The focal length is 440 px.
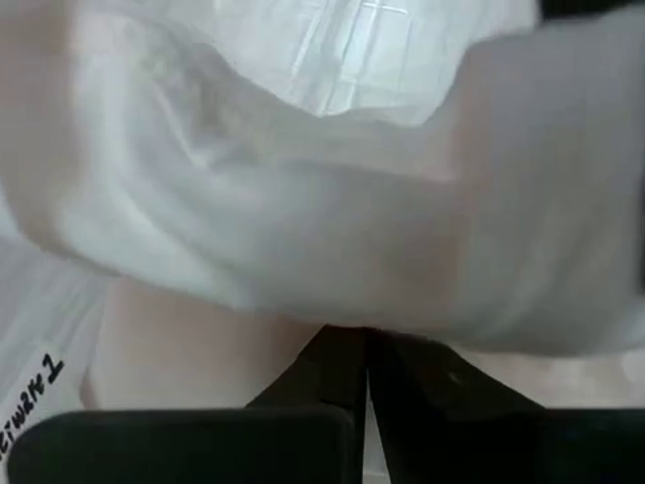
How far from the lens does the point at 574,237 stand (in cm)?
12.0

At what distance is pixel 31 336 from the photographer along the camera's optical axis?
0.113 metres

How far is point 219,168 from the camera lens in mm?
121

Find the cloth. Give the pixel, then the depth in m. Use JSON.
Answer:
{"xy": [294, 202], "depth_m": 0.120}

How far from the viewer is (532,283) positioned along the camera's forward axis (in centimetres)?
11.6

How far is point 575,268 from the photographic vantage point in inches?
4.64

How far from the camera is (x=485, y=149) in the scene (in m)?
0.128

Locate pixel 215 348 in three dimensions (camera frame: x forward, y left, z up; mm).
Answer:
(113, 28, -28)

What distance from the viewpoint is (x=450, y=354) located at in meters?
0.075

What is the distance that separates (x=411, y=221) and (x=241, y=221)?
1.83 inches

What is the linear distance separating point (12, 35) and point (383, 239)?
0.392 feet

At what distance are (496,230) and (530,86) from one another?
0.157 ft

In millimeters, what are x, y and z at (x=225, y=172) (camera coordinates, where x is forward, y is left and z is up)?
(121, 27, 19)

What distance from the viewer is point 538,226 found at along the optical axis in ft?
0.395

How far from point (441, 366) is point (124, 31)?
128 mm
